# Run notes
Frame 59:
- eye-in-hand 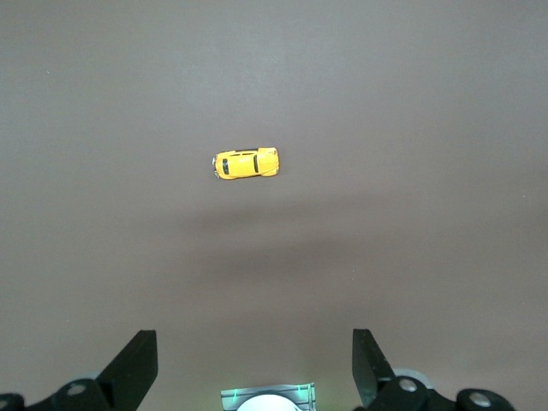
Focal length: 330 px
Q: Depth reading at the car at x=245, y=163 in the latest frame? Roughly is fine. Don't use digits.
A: fifty-four centimetres
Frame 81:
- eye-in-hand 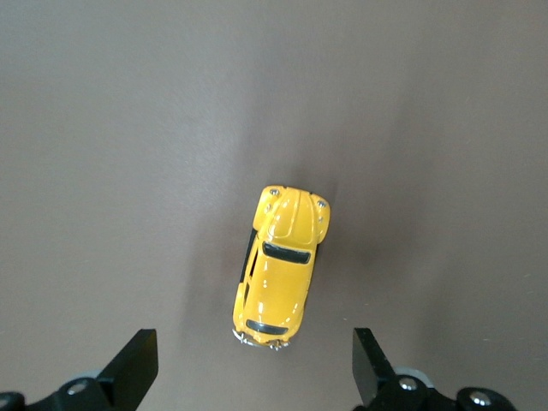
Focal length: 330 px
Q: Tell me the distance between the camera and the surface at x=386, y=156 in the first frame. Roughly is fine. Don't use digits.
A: fifty-eight centimetres
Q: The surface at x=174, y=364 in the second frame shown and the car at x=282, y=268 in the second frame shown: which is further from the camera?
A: the surface at x=174, y=364 in the second frame shown
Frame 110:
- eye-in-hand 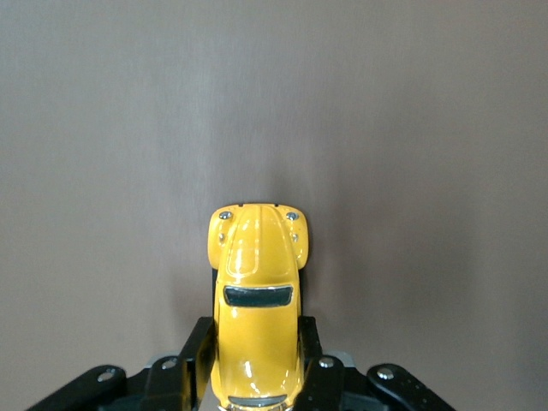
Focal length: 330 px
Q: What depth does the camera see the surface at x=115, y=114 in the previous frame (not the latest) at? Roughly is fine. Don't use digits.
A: twenty-two centimetres
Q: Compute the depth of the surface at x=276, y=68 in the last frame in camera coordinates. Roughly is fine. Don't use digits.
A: sixteen centimetres
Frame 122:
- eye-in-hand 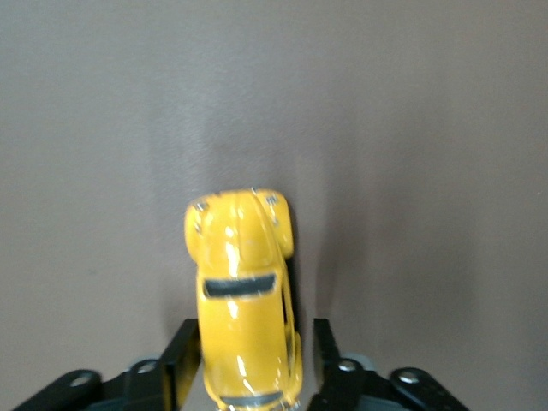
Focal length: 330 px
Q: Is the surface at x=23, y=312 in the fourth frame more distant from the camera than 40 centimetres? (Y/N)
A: N
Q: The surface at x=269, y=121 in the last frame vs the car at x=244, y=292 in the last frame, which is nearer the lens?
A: the car at x=244, y=292 in the last frame
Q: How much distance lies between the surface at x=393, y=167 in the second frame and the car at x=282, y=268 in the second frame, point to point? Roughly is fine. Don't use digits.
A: eleven centimetres
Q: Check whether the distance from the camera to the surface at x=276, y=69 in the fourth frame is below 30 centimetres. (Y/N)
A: Y
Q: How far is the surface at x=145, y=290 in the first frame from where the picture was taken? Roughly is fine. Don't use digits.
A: sixty-two centimetres
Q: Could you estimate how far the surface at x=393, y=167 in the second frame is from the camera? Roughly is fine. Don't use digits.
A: twenty-three centimetres
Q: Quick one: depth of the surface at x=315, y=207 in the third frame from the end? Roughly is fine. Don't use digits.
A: twenty-two centimetres
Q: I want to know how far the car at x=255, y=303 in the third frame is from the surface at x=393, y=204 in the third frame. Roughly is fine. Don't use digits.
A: eight centimetres
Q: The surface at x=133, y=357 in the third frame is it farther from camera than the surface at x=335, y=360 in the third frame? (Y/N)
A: Y
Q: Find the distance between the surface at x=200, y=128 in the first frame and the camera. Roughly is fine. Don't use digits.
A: fifty-five centimetres
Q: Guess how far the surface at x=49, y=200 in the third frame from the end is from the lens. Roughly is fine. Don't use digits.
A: twenty-three centimetres
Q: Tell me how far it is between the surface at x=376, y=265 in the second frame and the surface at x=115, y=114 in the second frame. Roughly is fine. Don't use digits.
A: twenty-one centimetres
